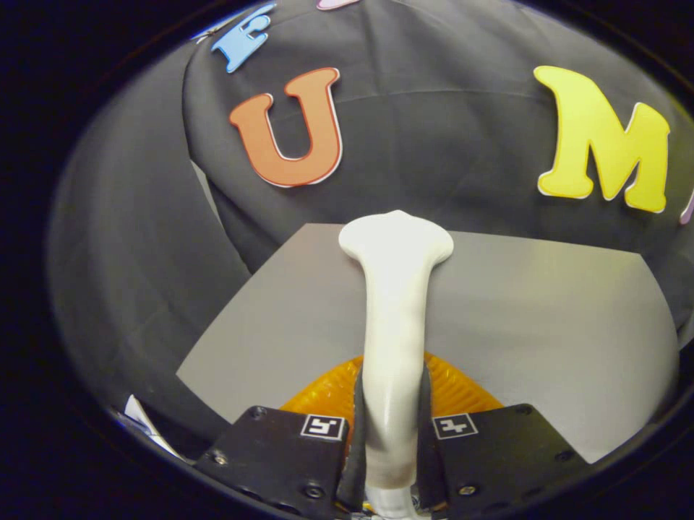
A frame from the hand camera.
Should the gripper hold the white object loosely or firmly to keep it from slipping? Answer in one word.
Firmly

What depth would a depth sensor at the camera report for the spot seen at (395,303)?
0.125 metres

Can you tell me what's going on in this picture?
A gripper holds a smooth white object with a long handle and a wider end over a grey surface, with colourful letter cutouts on dark fabric beyond it.

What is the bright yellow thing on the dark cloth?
It is a cutout of the letter M.

Camera-to-spot seen at (562,325) range?
0.098 metres

